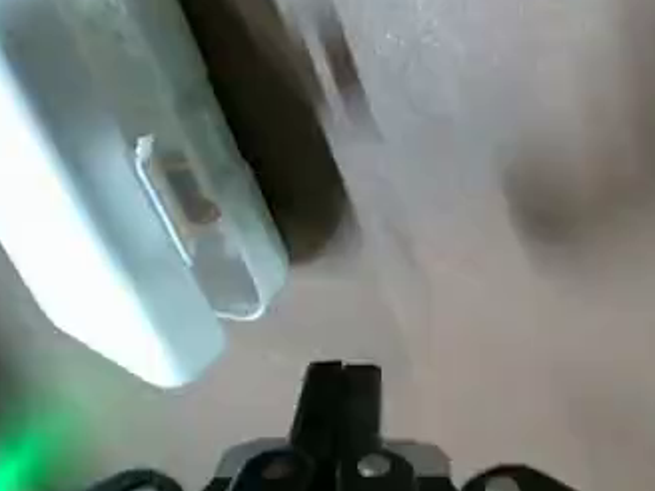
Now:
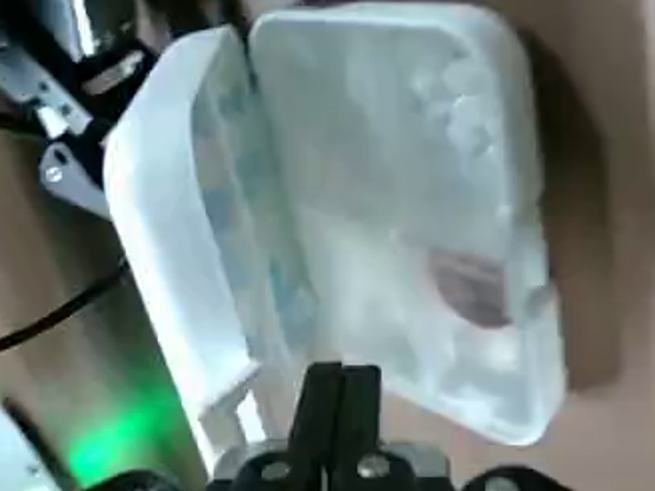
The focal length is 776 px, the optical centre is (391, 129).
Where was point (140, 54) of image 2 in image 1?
out of view
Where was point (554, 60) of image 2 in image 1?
out of view
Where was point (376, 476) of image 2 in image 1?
on the gripper
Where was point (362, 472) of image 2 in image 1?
on the gripper
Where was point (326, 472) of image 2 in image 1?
on the gripper
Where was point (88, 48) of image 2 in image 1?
out of view
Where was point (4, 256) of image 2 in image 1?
out of view
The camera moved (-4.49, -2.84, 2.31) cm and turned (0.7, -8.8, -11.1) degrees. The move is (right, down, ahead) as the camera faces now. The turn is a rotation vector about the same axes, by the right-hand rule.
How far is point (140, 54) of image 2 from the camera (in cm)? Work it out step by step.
In image 1: out of view, so can't triangulate
Depth ≈ 23.1 cm
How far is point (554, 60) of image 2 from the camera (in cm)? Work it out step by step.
In image 1: out of view, so can't triangulate
Depth ≈ 15.8 cm
